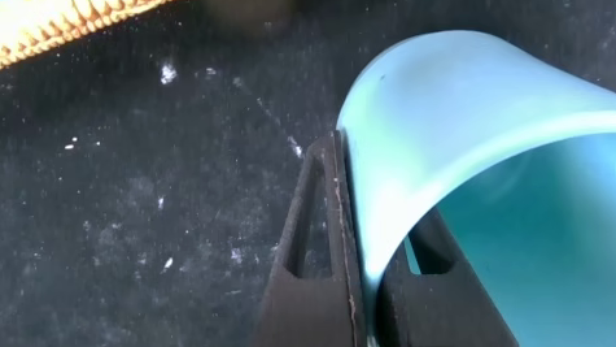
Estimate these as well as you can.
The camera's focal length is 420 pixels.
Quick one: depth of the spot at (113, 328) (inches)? Approx. 7.5 in.
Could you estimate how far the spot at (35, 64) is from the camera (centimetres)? Approx. 14.4 cm.
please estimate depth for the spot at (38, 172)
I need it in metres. Approx. 0.159 m.
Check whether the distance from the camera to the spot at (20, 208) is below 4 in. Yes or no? No.
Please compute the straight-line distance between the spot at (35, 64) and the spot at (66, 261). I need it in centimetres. Approx. 8.0 cm.
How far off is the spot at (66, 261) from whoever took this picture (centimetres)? Approx. 17.5 cm.
